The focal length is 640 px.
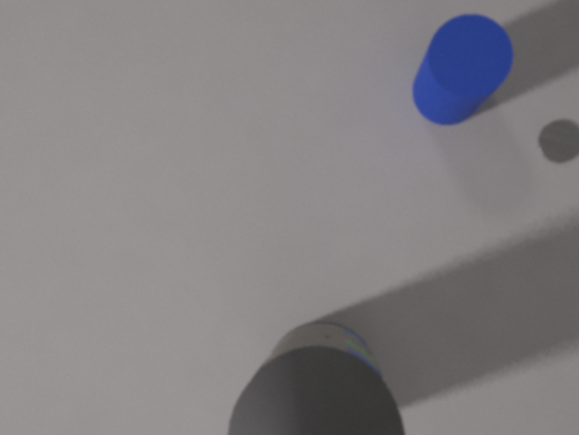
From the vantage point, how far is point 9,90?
0.401 m

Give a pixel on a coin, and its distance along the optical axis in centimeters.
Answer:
[560, 142], 37.4 centimeters

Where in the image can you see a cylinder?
(461, 68)

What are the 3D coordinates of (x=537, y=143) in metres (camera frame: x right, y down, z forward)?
(0.145, -0.042, 0.377)

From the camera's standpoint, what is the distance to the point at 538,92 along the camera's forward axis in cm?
37.9

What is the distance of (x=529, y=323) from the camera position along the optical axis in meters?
0.369

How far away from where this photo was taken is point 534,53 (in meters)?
0.381

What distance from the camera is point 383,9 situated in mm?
389

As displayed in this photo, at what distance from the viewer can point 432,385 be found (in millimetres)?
369

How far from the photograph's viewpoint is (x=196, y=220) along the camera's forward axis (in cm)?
38.7

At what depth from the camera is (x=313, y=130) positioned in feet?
1.267
